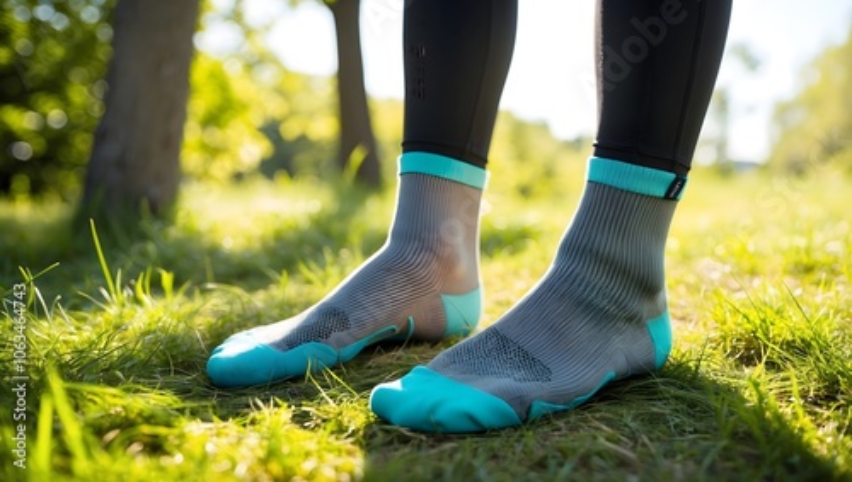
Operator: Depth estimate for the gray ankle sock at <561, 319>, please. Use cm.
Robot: 83.5 cm
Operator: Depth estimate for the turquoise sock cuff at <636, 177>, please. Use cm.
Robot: 80.9 cm
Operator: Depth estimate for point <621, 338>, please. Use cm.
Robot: 83.9 cm
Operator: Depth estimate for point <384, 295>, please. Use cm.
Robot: 94.3 cm
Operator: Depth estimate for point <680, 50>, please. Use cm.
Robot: 78.5 cm
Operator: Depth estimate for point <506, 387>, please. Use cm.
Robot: 78.0 cm
